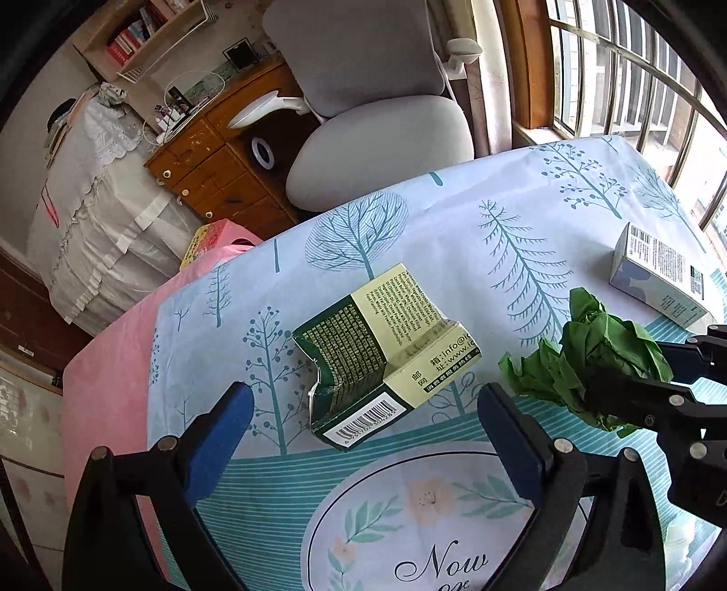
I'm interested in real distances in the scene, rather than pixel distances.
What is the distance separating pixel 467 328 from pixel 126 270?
1.579 meters

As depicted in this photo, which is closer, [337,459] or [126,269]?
[337,459]

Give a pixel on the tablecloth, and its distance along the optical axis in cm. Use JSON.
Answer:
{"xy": [523, 218], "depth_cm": 18.5}

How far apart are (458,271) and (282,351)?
146 mm

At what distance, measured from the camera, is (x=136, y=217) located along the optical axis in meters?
0.852

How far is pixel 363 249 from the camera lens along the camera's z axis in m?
0.227

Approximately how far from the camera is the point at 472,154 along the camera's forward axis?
1.726 ft

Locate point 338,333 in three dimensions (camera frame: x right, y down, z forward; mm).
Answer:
(-15, 17, 177)

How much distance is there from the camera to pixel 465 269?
0.614 ft

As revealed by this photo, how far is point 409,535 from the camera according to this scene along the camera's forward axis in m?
0.128

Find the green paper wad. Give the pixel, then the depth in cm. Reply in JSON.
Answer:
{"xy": [591, 355], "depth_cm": 8.9}

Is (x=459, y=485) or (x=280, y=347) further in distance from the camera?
(x=280, y=347)

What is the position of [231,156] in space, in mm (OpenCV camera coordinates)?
(-499, -581, 876)

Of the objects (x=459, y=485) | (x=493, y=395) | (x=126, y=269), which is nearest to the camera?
(x=493, y=395)

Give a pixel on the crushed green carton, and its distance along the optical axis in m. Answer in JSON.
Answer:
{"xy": [386, 359], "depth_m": 0.163}

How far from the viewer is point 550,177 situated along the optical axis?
0.190m

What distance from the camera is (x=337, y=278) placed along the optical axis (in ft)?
0.734

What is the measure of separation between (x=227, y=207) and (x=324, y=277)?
110.2cm

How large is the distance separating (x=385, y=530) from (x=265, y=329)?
0.183 m

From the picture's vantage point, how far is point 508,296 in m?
0.168
